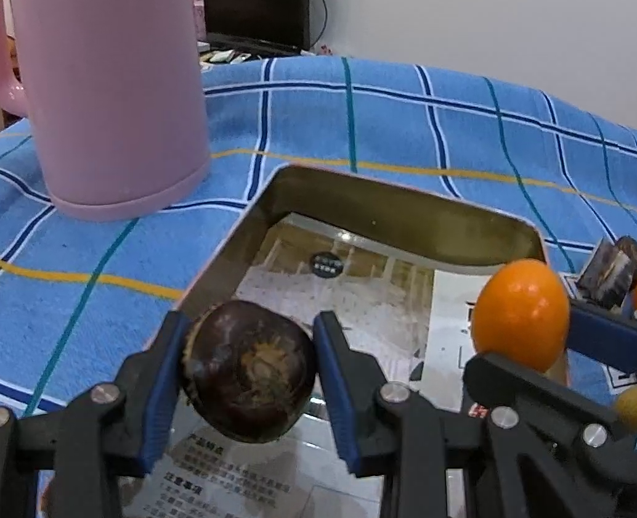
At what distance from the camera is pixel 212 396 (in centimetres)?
9.0

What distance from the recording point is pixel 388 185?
192 mm

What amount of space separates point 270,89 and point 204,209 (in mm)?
147

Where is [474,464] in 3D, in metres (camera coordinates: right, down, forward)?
(0.038, 0.047, 0.073)

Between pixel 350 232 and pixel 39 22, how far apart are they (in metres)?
0.23

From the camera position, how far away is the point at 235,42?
5.710 ft

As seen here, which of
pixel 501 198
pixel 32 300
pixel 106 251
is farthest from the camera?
pixel 501 198

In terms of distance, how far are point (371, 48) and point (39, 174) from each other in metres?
1.56

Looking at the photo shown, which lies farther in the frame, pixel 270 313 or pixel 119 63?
pixel 119 63

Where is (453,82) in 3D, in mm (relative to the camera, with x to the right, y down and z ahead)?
(142, -170, 333)

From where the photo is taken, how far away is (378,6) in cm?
132.3

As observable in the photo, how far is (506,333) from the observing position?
0.10 metres

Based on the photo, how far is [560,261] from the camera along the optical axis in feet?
0.77

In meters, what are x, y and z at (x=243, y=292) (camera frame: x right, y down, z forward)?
(-0.038, 0.017, 0.189)

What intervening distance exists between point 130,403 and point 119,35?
0.627 ft

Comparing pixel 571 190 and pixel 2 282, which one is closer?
pixel 2 282

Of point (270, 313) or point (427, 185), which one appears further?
point (427, 185)

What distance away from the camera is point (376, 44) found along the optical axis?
1.44m

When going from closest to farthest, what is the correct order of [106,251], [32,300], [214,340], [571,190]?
1. [214,340]
2. [32,300]
3. [106,251]
4. [571,190]

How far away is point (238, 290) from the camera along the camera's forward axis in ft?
0.62

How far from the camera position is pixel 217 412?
0.296 ft

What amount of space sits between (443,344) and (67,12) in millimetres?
265

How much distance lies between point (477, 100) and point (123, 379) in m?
0.37
